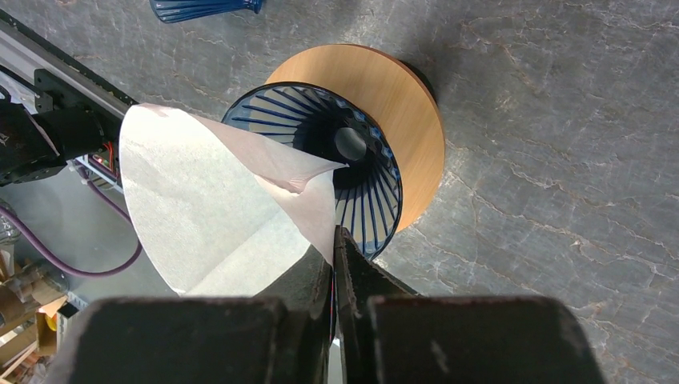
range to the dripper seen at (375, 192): 19 cm
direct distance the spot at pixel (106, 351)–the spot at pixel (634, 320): 44 cm
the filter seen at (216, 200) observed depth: 15 cm
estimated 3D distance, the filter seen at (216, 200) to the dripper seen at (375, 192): 9 cm
